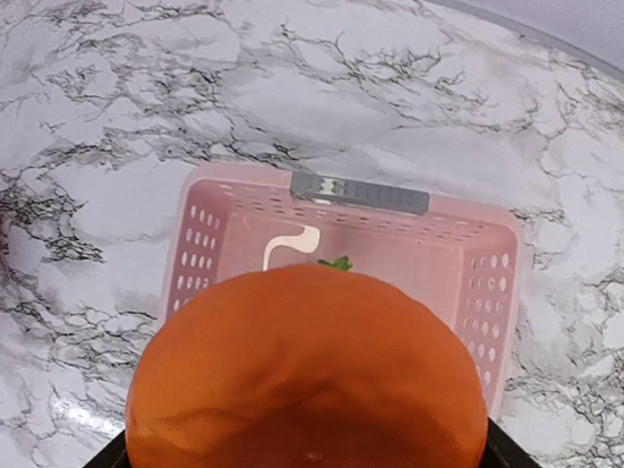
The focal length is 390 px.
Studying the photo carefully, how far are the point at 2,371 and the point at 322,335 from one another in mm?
403

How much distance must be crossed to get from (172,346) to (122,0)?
0.426 metres

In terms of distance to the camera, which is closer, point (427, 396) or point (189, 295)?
point (427, 396)

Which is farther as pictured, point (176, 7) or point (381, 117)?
point (176, 7)

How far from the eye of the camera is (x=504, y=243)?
0.227 metres

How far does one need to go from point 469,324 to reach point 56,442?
0.382 metres

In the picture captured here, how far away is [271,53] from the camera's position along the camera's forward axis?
0.322 m

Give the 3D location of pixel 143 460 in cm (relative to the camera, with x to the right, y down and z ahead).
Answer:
(-3.1, 4.3, 6.0)

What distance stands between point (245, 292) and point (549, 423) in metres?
0.344

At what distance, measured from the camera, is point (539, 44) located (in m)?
0.321

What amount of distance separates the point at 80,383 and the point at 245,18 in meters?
0.368

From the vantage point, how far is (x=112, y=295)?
29.8 centimetres

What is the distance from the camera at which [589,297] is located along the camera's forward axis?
29.0cm

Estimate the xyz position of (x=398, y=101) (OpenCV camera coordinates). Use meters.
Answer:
(0.074, -0.112, 0.314)

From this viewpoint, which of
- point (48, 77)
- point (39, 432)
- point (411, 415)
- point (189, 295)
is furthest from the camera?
point (48, 77)

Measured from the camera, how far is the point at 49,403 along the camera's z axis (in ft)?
0.936

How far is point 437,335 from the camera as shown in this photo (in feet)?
0.227

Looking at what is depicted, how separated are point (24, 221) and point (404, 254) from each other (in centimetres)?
35.2

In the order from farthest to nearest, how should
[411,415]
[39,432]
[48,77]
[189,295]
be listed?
[48,77], [39,432], [189,295], [411,415]

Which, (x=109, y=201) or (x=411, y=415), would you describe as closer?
(x=411, y=415)

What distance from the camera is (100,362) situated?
29.0 centimetres

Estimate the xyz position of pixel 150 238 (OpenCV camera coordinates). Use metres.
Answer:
(-0.133, 0.004, 0.303)

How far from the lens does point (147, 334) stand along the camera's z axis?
0.293 metres
